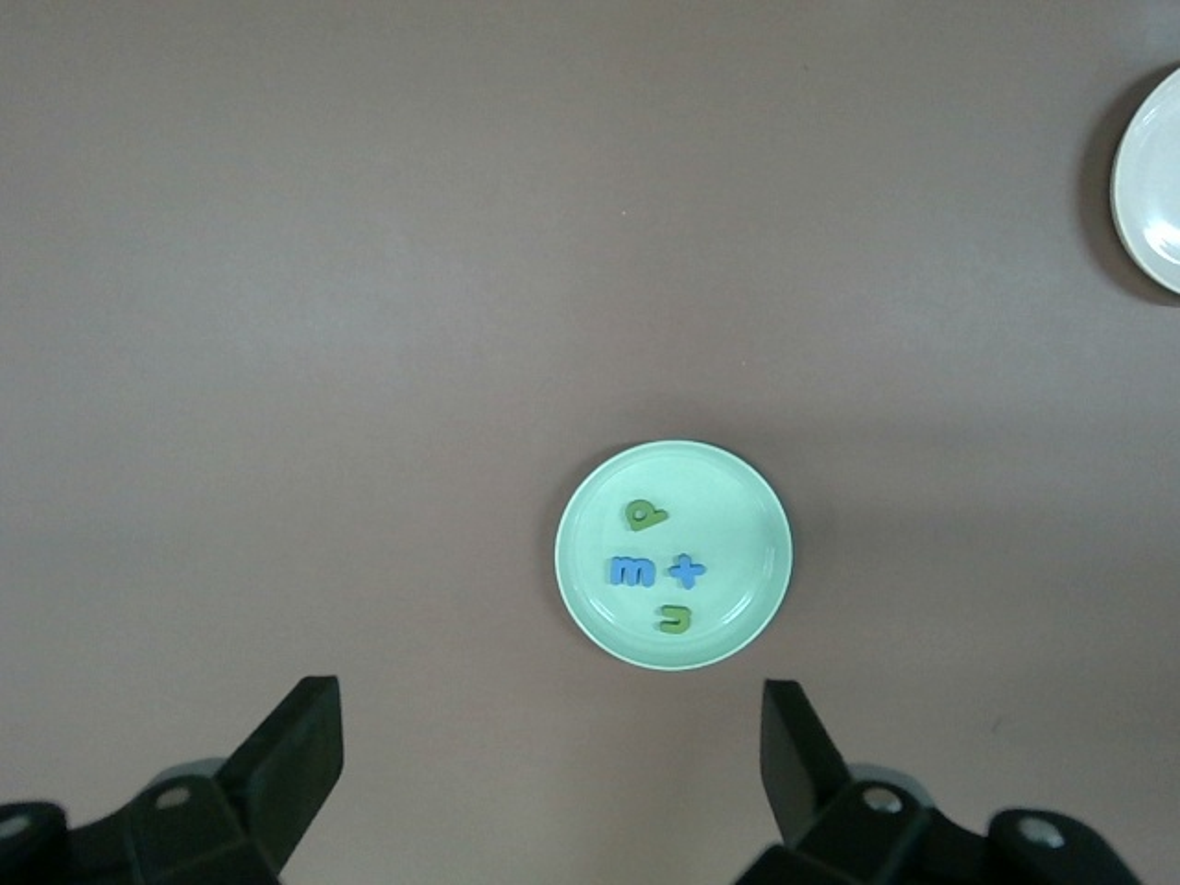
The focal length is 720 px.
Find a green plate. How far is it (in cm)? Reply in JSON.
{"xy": [673, 552], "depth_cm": 62.5}
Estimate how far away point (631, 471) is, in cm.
61.3
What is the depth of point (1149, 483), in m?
0.626
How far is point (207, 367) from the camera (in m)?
0.605
